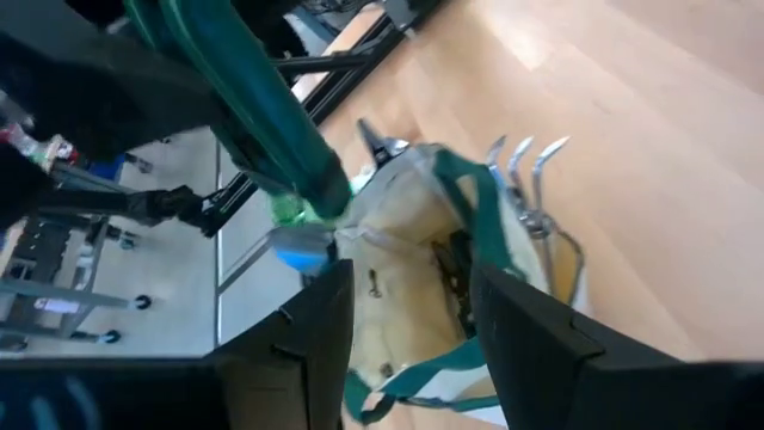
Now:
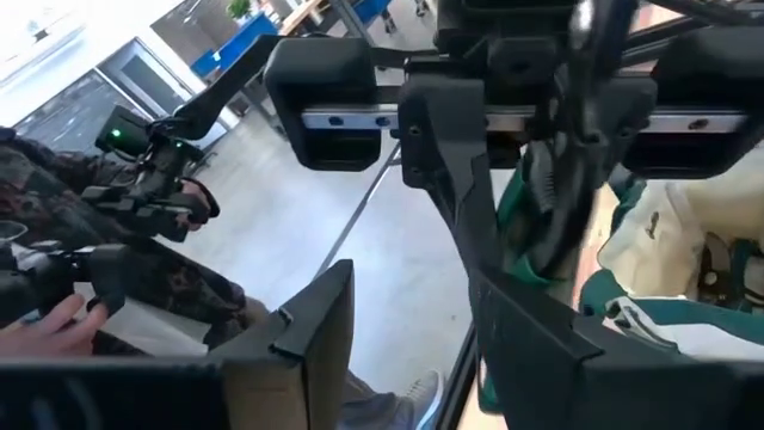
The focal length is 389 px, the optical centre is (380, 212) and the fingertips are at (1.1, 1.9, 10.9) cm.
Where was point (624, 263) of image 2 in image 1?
[367, 345]
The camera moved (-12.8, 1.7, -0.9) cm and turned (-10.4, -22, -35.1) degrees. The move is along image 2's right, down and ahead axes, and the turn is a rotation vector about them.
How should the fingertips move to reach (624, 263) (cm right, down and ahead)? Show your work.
Same point in image 1: (367, 345)
Lens distortion: small
Corrected for the turn = (367, 345) rotated by (10.4, 22, 35.1) degrees = (456, 289)
Shift in x = 456 - 624 = -168 px
Pixels from centre = 456 - 380 = 76 px
Depth = (focal length × move right - pixels from centre × move ahead) / shift = (389 × (-12.8) - 76 × (-0.9)) / (-168) = (-4979.2 - (-68.4)) / (-168) = -4910.8 / (-168) = 29.2 cm
Right of the camera ≈ 18.5 cm
Down from the camera ≈ 3.8 cm
Offset = (right, down, depth) - fingertips = (18.5, 3.8, 29.2) - (1.1, 1.9, 10.9) = (17.4, 1.9, 18.3) cm
Between the fingers? no
